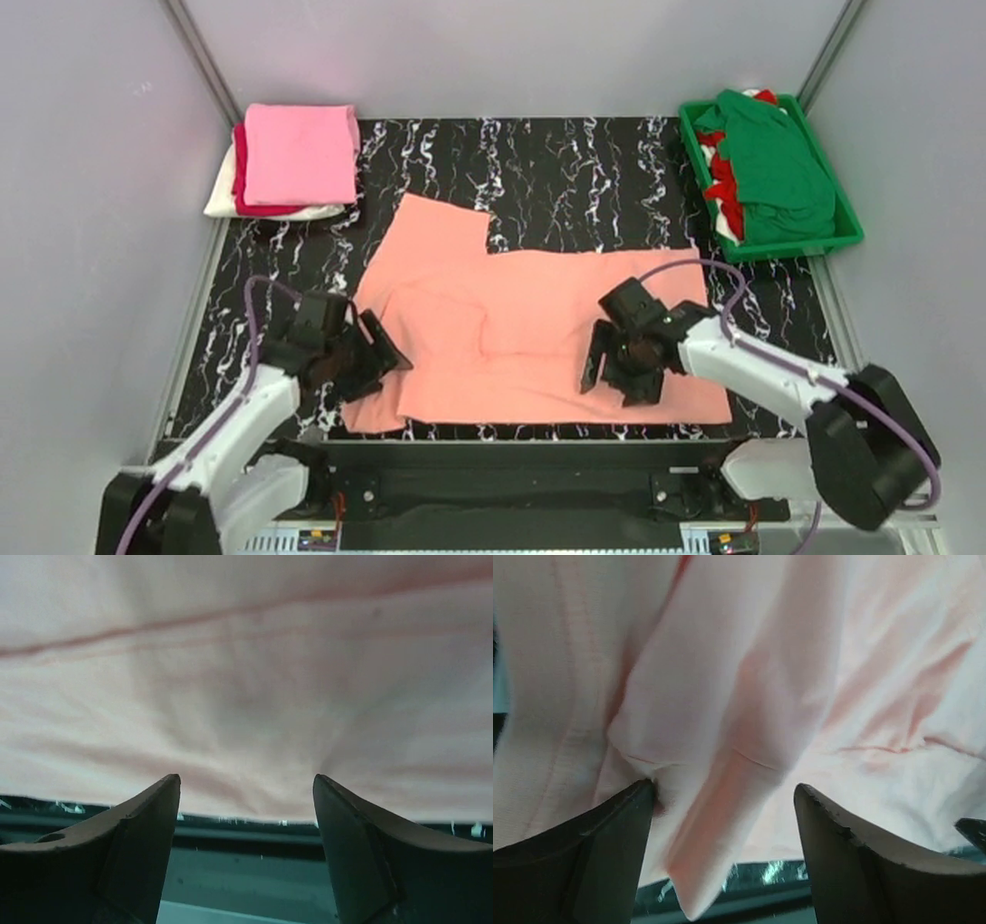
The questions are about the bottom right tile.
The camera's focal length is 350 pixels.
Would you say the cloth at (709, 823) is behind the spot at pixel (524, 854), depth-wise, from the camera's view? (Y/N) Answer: Y.
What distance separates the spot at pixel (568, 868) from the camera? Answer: Maybe 0.069 m.
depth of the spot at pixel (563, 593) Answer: Roughly 0.107 m from the viewpoint.
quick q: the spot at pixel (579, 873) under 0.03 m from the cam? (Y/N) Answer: N.
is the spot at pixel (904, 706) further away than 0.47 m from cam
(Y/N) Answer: N.
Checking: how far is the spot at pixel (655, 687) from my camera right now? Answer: 0.129 m or so.
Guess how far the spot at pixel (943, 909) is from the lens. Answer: Roughly 0.052 m from the viewpoint.
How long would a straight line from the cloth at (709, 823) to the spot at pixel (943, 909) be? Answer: Somewhere around 0.125 m.
